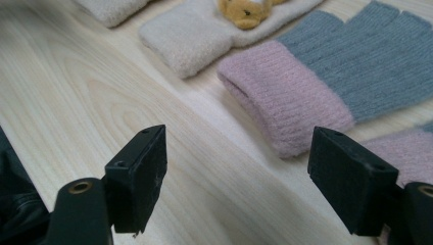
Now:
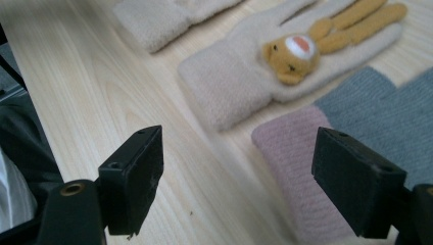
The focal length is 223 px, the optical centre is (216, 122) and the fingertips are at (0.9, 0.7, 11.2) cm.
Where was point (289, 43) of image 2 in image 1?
out of view
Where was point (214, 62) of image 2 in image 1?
[174, 20]
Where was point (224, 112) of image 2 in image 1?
[187, 57]
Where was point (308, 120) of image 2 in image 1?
[269, 50]
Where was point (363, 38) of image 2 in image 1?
out of view
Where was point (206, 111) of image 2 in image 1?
[170, 59]
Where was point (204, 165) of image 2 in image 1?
[174, 113]
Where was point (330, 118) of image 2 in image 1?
[289, 48]
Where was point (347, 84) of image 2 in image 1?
[301, 24]
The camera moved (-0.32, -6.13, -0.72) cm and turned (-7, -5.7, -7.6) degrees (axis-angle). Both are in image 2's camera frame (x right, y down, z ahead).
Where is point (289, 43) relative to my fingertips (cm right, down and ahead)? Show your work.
Same point in image 1: out of view, so can't triangulate
Depth by eye ~ 16.6 cm
Right of the camera = (x - centre x) * depth / focal length = (289 - 216) * 16.6 / 223 = 5.4 cm
Down from the camera = (y - centre y) * depth / focal length = (43 - 122) * 16.6 / 223 = -5.9 cm
Offset = (right, down, depth) - fingertips = (5.4, -5.9, 16.6) - (0.9, 0.7, 11.2) = (4.5, -6.6, 5.4) cm
If I closed now, would that point be between the fingertips? no
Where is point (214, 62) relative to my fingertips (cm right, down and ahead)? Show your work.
Same point in image 1: (174, 20)
Lens distortion: small
Without the rotation = (174, 20) rotated by (7, 5.7, 7.6) degrees = (211, -17)
Disparity in y = -17 - 62 = -79 px
Pixels from centre = -17 - 122 = -139 px
Depth = (focal length * move down - pixels from centre * move ahead) / disparity = (223 * (-6.13) - (-139) * (-0.72)) / (-79) = (-1366.99 - 100.08) / (-79) = -1467.07 / (-79) = 18.6 cm
Right of the camera = (x - centre x) * depth / focal length = (214 - 216) * 18.6 / 223 = -0.2 cm
Down from the camera = (y - centre y) * depth / focal length = (62 - 122) * 18.6 / 223 = -5.0 cm
Offset = (right, down, depth) - fingertips = (-0.2, -5.0, 18.6) - (0.9, 0.7, 11.2) = (-1.1, -5.7, 7.4) cm
If I closed now, would that point be between the fingertips? no
